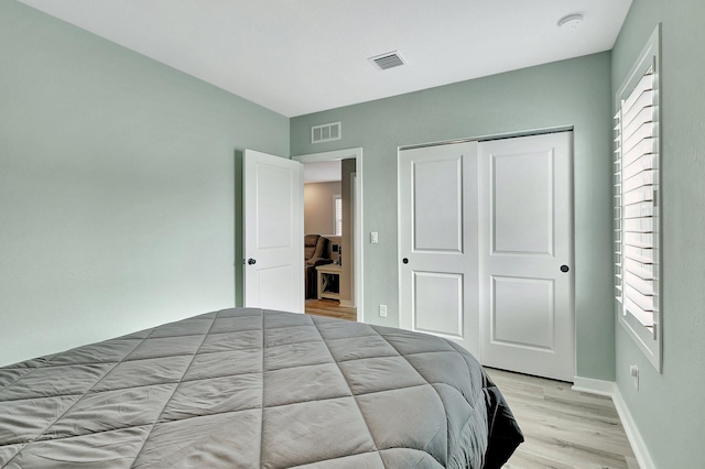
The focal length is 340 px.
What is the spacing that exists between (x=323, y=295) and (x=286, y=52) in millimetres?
4202

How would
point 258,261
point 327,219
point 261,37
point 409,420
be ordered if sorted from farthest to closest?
point 327,219
point 258,261
point 261,37
point 409,420

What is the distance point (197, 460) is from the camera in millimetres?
718

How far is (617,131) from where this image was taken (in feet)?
7.52

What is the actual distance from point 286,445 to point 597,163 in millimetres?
2770

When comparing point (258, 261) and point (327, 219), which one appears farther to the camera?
point (327, 219)

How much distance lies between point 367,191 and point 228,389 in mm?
2631

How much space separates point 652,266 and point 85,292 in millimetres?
3152

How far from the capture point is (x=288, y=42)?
233 cm

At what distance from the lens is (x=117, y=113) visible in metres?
2.36

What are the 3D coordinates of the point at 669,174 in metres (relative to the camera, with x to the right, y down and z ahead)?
(1.30, -0.25, 1.41)

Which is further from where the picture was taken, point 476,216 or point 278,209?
point 278,209

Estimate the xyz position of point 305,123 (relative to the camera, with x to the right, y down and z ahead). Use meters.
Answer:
(-0.52, -1.24, 3.84)

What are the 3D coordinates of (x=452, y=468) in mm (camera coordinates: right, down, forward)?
(262, 614, 899)

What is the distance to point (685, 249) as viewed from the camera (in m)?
1.25

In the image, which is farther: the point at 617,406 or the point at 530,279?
the point at 530,279

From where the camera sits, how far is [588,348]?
2543 mm

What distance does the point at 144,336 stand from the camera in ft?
5.17

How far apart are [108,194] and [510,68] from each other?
10.2 ft

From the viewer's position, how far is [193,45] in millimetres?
2387

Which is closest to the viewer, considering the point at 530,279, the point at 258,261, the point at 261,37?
the point at 261,37

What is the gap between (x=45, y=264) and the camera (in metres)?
2.02

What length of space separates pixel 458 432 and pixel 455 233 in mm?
2236
